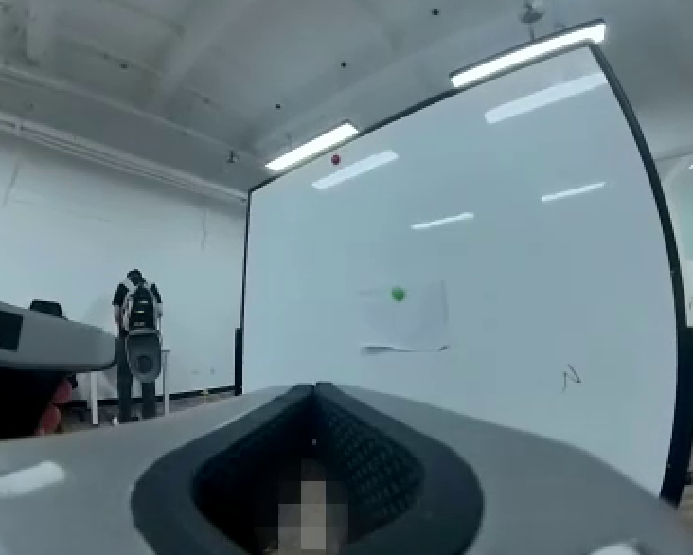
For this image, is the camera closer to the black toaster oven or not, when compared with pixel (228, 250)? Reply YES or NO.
I don't see a black toaster oven.

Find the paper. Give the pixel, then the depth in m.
(404, 319), 0.6 m

